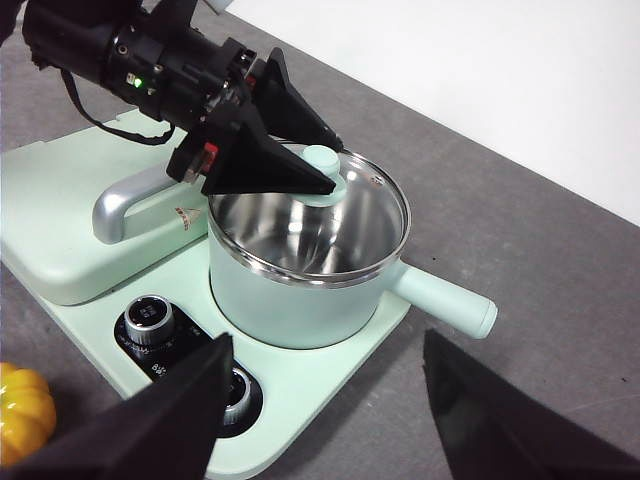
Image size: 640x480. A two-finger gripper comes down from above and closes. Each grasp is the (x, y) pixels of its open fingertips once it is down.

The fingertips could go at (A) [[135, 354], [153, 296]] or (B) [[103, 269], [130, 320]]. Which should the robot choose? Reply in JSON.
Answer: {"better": "A", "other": "finger_hits_object"}

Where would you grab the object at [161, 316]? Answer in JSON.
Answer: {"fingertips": [[132, 363], [155, 289]]}

